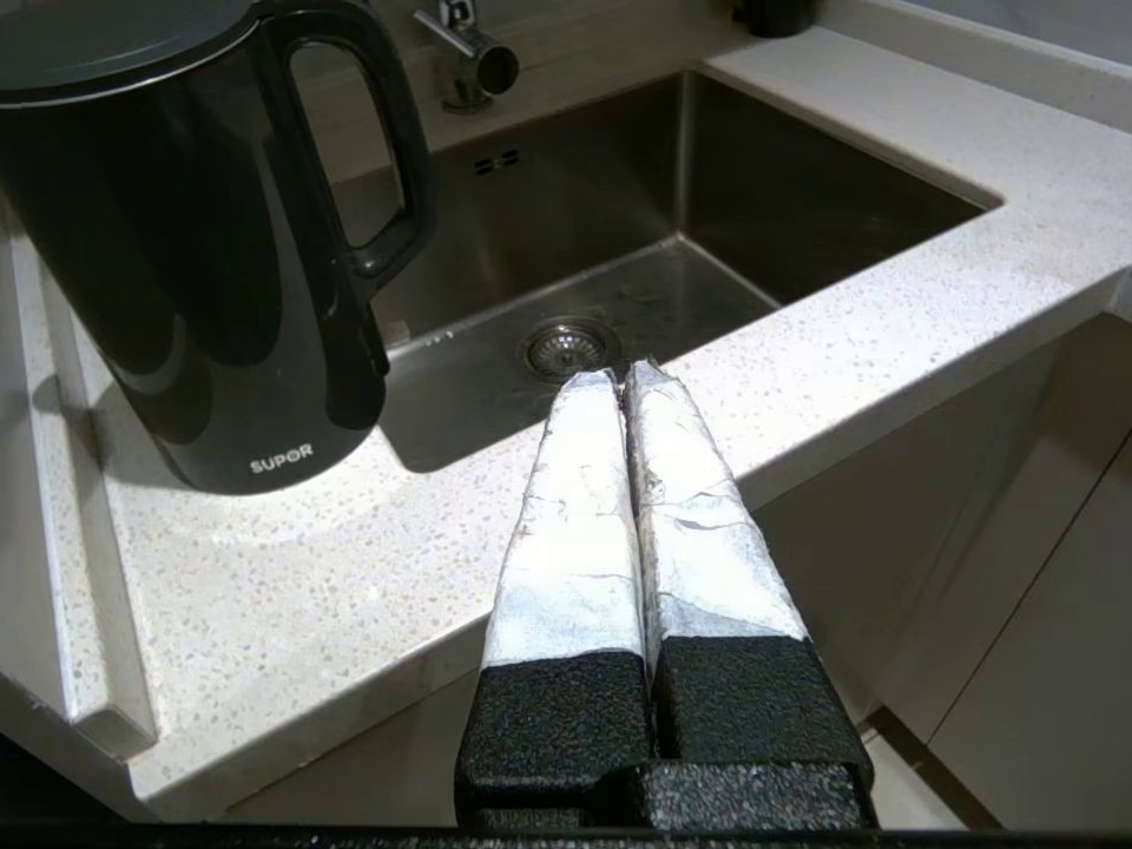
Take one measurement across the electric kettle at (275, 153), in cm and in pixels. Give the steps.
Real span ~ 19.3 cm
Edge pixels: (71, 305), (399, 62)
Span in the image = sqrt((399 - 71)**2 + (305 - 62)**2) = 408 px
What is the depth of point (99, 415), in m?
0.490
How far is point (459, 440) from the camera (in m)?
0.765
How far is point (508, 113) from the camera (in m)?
0.782
